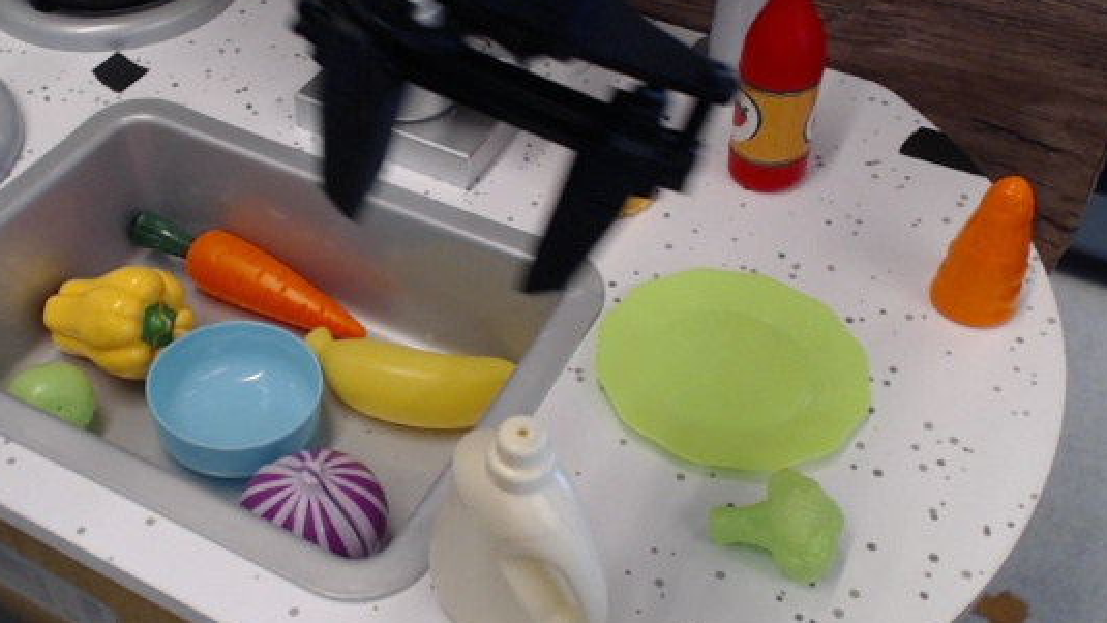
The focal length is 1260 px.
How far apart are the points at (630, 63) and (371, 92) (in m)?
0.06
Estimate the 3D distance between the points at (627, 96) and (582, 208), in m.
0.03
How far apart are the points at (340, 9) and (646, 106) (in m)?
0.07
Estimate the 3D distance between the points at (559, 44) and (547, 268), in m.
0.06
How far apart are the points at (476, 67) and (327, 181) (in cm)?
4.6
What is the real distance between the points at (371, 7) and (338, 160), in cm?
3.7
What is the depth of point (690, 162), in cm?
28.2
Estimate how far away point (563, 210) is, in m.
0.29
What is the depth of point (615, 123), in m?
0.27
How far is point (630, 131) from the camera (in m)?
0.27
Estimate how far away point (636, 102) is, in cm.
27.7
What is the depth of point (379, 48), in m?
0.28
